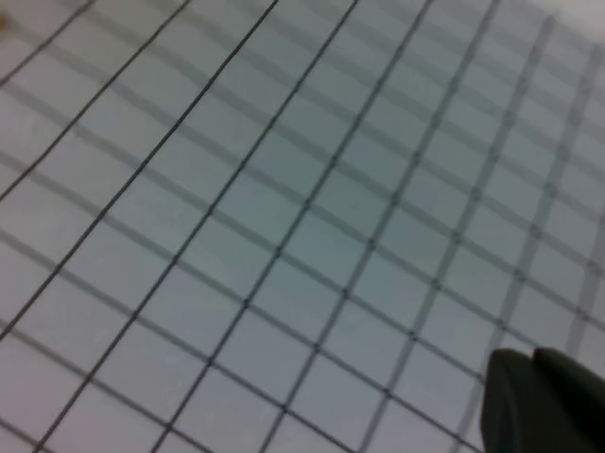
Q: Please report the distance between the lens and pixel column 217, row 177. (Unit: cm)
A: I'd estimate 37.3 cm.
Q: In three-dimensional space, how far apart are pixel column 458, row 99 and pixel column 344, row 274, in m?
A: Around 0.184 m, point to point.
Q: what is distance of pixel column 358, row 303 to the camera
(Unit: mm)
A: Approximately 367 mm.
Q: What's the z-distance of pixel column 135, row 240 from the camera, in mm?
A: Somewhere near 343 mm.
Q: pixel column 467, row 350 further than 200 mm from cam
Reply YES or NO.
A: YES
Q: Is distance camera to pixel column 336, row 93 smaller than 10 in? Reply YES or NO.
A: NO
